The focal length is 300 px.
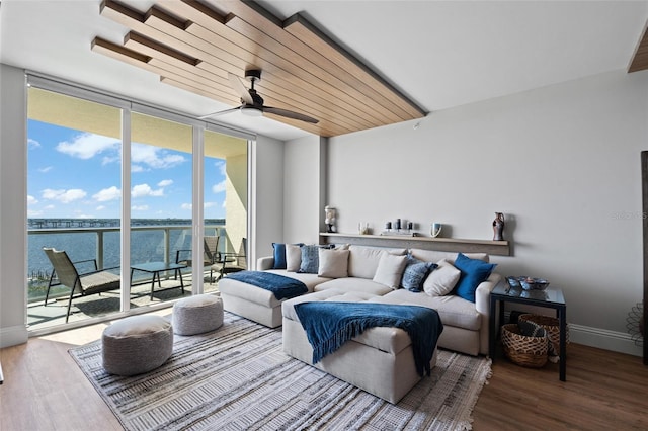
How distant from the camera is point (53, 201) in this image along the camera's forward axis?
11.1 feet

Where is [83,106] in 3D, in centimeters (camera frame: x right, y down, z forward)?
(-283, -128, 356)

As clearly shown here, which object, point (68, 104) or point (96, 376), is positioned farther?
point (68, 104)

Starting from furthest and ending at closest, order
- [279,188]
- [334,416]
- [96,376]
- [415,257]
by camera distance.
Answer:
[279,188], [415,257], [96,376], [334,416]

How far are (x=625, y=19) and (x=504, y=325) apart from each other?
267 cm

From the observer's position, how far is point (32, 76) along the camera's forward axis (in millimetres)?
3123

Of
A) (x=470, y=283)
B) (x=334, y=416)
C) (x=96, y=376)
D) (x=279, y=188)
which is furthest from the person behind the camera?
(x=279, y=188)

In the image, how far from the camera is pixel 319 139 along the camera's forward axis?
529 centimetres

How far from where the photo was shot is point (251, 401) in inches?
83.2

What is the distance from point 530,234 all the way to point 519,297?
3.99ft

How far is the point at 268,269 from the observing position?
15.2 ft

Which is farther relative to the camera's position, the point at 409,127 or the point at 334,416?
the point at 409,127

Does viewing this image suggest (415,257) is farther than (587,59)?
Yes

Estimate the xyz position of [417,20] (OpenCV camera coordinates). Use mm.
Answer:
(696, -1449, 2252)

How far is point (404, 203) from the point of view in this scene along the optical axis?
14.5 ft

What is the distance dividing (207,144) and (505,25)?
404 cm

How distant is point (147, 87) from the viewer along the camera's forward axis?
350 centimetres

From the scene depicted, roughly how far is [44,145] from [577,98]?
576cm

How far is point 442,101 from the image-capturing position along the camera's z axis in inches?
150

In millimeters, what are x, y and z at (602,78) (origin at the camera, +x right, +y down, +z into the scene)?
(2800, -1377, 3041)

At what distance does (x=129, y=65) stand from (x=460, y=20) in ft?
9.87

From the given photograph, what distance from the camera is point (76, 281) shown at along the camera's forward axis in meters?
3.42

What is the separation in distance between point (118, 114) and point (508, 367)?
16.6 feet
